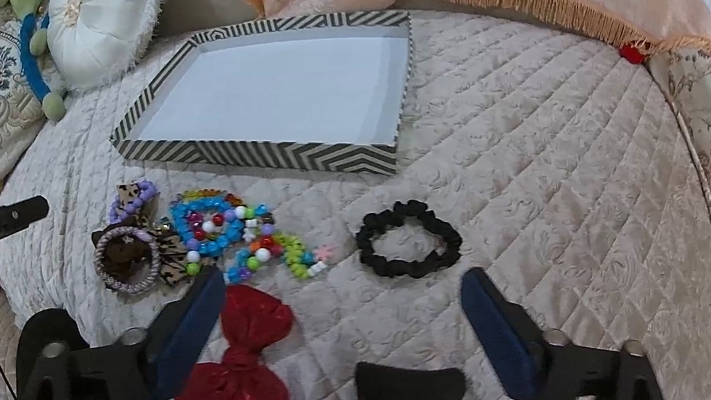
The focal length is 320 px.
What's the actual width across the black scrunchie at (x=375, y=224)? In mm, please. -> about 64 mm
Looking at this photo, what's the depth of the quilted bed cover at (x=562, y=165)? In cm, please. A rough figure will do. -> about 23 cm
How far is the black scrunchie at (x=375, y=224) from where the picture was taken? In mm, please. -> about 212 mm
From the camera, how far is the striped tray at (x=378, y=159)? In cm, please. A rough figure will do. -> about 24 cm
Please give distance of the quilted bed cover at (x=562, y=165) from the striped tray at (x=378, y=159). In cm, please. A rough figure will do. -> about 16 cm
